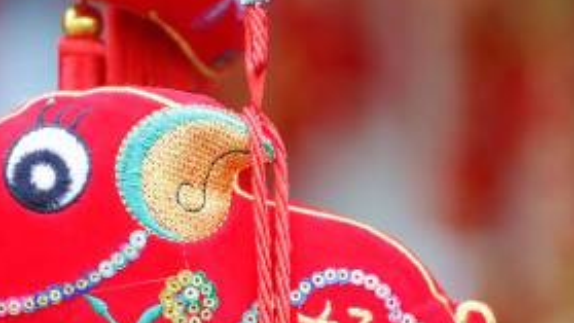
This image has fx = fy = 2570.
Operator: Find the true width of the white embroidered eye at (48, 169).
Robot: I'd put it at 1.6 cm.
